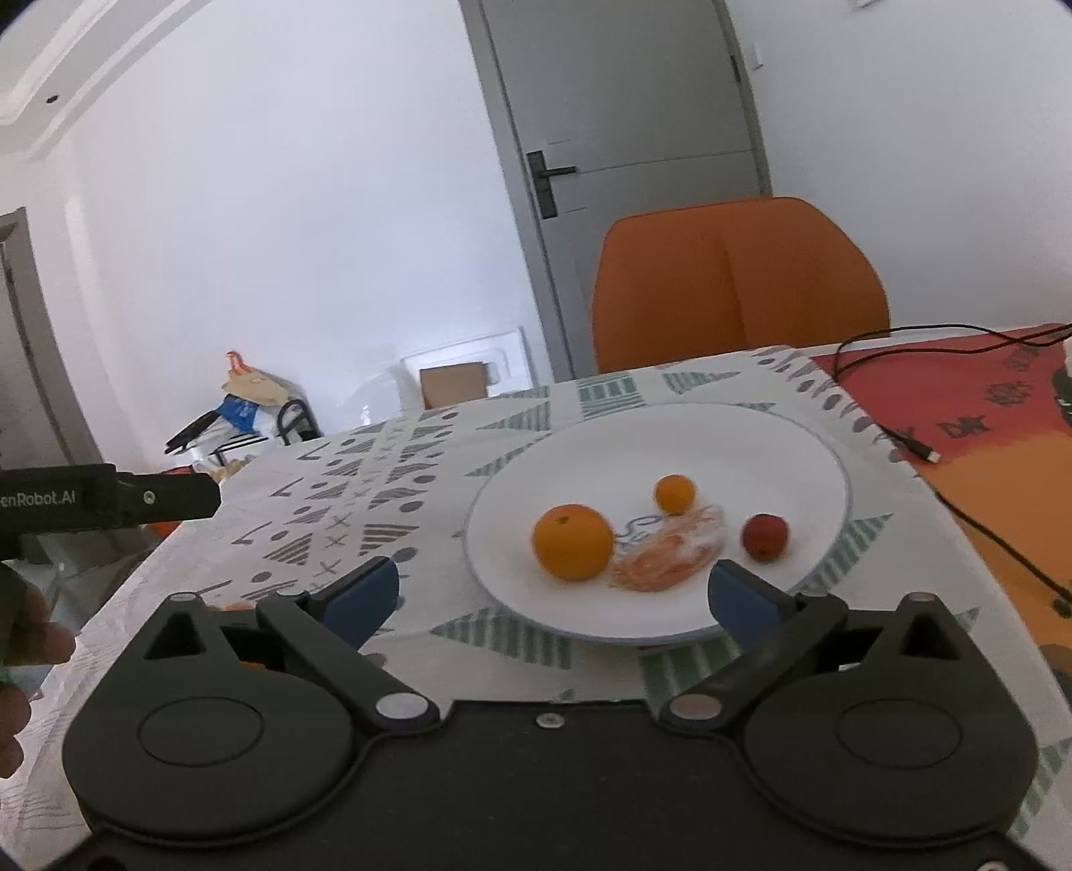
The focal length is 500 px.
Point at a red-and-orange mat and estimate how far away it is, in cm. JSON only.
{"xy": [971, 401], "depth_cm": 32.1}
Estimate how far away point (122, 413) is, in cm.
193.5
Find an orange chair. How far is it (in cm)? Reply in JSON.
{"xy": [737, 282], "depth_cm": 73.0}
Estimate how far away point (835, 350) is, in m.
0.49
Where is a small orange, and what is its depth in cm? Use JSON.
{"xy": [675, 494], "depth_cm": 28.3}
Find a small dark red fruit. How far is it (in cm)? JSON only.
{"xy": [764, 536], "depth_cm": 22.5}
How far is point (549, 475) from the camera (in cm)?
32.5
